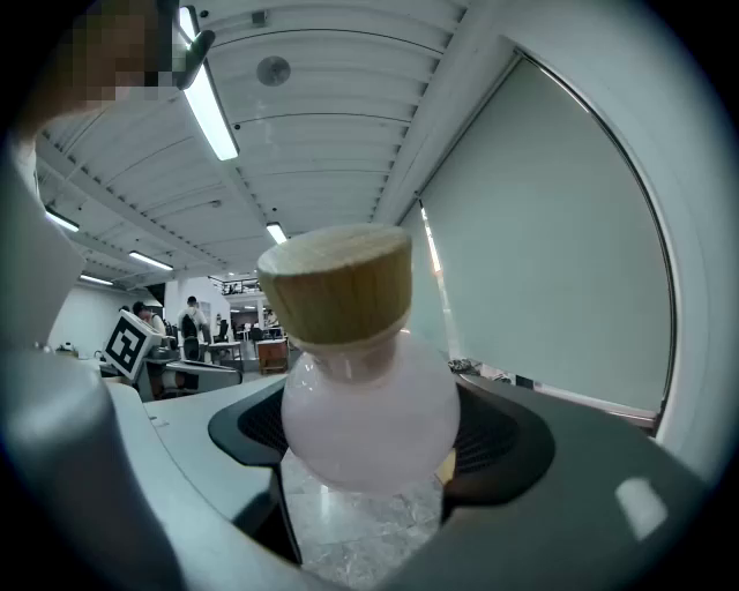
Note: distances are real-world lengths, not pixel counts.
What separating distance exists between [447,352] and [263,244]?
3.807 metres

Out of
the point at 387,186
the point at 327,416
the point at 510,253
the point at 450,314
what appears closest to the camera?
the point at 327,416

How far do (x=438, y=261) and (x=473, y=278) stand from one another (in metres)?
0.555

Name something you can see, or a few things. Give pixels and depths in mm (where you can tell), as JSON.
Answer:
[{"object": "wooden stopper", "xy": [336, 284], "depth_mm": 48}, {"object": "container", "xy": [366, 414]}]

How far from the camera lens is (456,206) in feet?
4.627

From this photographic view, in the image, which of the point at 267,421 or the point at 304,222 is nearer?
the point at 267,421

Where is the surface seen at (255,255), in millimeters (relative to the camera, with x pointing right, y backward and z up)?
(-2741, -3662, 843)

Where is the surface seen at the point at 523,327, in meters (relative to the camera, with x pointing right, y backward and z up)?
(0.998, -0.909, -0.237)

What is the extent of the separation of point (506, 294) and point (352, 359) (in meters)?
1.372

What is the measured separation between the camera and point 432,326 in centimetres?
207.7

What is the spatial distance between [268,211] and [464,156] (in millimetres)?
2715

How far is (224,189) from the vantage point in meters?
1.630

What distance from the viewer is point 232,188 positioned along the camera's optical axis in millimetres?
1532

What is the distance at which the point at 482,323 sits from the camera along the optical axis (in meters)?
1.294

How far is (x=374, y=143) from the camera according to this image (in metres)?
1.547

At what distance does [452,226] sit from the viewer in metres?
1.535

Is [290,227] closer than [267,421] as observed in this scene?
No

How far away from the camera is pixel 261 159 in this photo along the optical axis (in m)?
1.435
